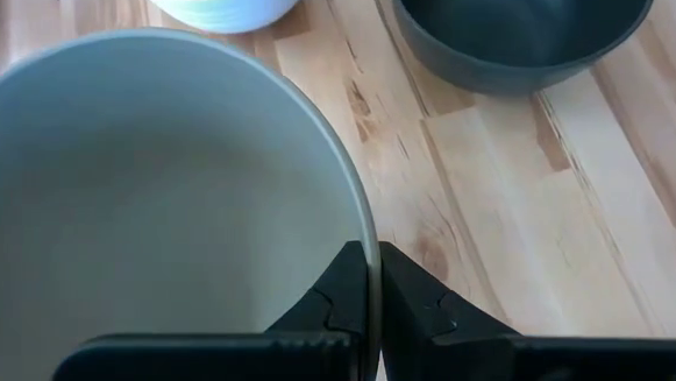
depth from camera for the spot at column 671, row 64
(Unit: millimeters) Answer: 280 millimeters
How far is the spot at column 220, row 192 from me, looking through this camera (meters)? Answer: 0.142 meters
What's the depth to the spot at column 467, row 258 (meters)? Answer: 0.247 meters
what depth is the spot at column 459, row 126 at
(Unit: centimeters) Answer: 27.6 centimeters
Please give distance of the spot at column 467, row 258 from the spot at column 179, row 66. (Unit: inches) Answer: 8.1 inches
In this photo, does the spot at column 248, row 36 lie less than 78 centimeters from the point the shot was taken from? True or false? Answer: True
